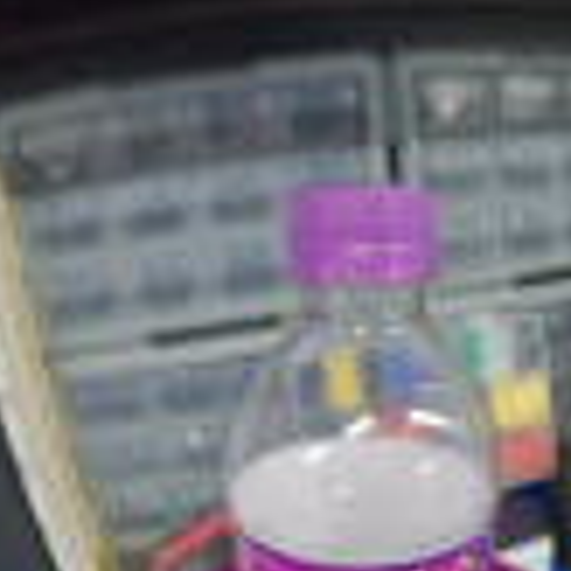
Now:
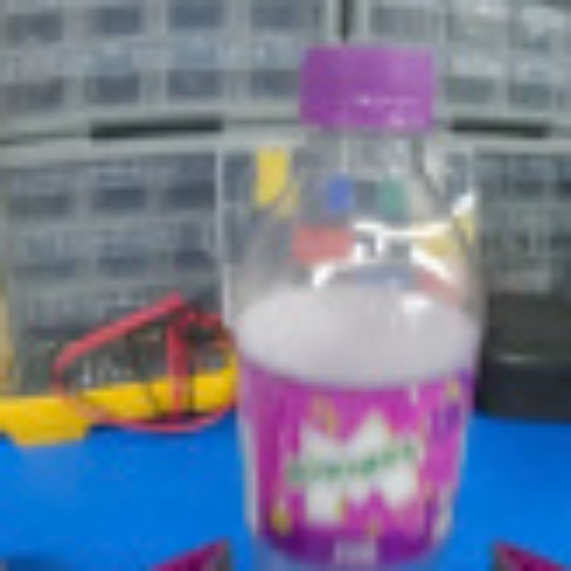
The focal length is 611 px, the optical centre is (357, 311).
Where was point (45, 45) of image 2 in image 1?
[85, 254]
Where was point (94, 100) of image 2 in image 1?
[147, 306]
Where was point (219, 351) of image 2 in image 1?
hidden
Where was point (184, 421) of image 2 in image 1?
out of view
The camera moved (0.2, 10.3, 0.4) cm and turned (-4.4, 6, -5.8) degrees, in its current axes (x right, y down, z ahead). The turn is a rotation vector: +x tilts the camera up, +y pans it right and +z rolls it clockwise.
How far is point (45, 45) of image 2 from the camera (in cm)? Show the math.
Match in image 1: (85, 254)
Lens distortion: too large to triangulate
Estimated depth: about 37.0 cm
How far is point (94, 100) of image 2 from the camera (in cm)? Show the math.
Match in image 1: (147, 306)
Lens distortion: too large to triangulate
Estimated depth: about 39.9 cm
